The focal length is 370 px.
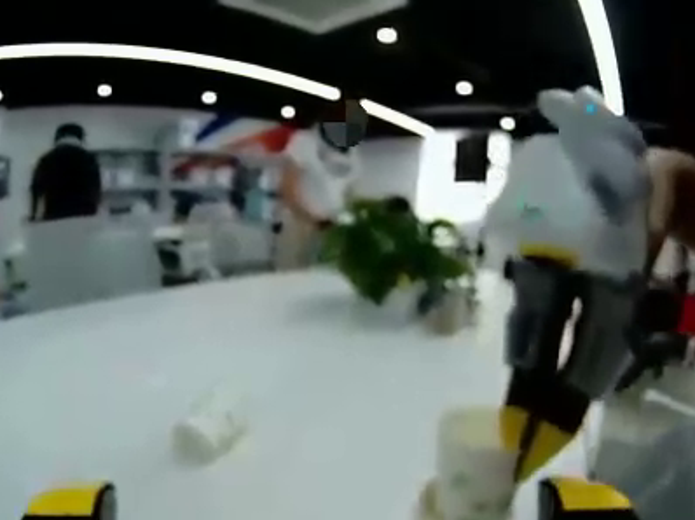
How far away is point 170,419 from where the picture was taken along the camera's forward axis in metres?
0.428

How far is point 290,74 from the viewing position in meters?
4.178

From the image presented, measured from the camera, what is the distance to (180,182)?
16.414ft

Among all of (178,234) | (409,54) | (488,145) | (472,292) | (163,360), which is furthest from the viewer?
(409,54)

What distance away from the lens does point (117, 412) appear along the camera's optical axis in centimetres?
42.0

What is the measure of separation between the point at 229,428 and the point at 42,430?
0.280 m

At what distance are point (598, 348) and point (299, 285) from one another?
45.96 inches

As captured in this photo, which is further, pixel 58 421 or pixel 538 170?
pixel 58 421

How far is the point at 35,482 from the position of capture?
0.246m

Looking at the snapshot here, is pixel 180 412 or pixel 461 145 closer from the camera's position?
pixel 180 412

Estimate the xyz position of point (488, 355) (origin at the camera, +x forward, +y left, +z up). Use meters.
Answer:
(0.774, -0.318, -0.202)

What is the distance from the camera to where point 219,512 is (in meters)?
0.284

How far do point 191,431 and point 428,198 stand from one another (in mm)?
6176

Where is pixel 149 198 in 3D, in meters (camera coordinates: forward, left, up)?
(4.636, 2.711, 0.967)

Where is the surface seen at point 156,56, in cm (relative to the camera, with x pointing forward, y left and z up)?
(297.1, 180.4, 214.1)

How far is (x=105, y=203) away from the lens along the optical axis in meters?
4.141

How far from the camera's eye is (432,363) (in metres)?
0.704

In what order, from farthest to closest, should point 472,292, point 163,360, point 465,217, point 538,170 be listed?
point 465,217 → point 472,292 → point 163,360 → point 538,170

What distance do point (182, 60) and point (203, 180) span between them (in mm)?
2322

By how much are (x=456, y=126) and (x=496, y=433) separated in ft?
20.888

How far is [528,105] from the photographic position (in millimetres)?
4409

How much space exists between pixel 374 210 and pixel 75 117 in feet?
16.127
